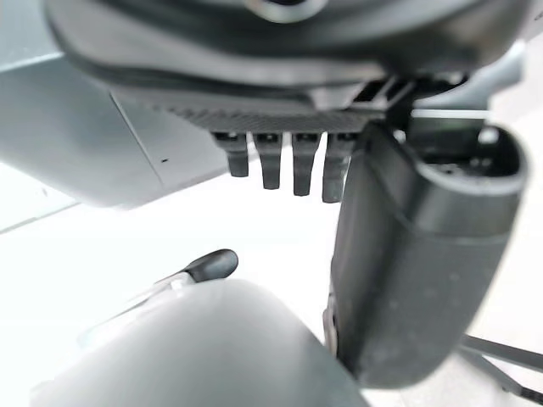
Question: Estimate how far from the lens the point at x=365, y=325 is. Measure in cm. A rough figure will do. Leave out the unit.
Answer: 7

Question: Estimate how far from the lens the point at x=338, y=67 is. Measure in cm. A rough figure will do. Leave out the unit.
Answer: 5

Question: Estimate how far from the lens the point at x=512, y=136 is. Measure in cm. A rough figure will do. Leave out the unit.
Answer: 5

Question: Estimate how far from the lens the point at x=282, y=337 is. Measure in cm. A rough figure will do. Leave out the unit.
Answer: 8

